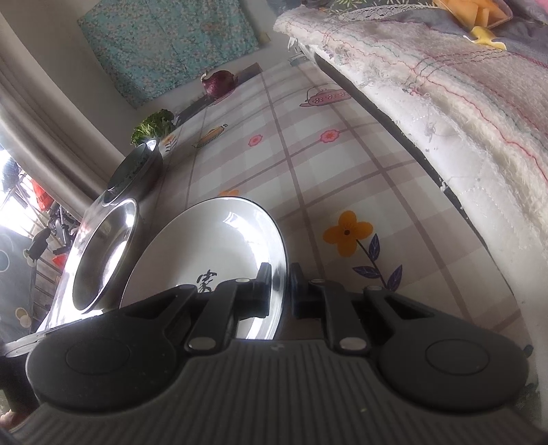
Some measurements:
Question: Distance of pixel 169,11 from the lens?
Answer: 1.44 m

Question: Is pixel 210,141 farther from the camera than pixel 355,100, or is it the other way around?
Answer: pixel 210,141

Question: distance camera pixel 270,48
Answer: 1.83 m

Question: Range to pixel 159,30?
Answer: 1.54 m

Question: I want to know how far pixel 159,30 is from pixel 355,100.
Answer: 2.10 m

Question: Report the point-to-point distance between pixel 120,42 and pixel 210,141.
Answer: 2.07 m

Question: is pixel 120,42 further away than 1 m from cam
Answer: yes

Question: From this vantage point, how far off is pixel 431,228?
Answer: 0.15 m

